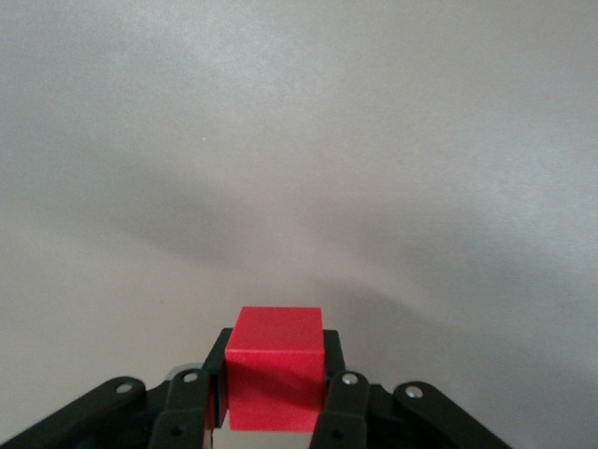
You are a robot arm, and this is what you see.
Q1. Distance of the red cube seen at (273, 359) from the lens?
A1. around 125 mm

Q2. The spot at (490, 157) is it farther from camera than the spot at (205, 253)?
A2. no

Q3. What's the camera's distance to the spot at (144, 21)?
A3. around 226 mm

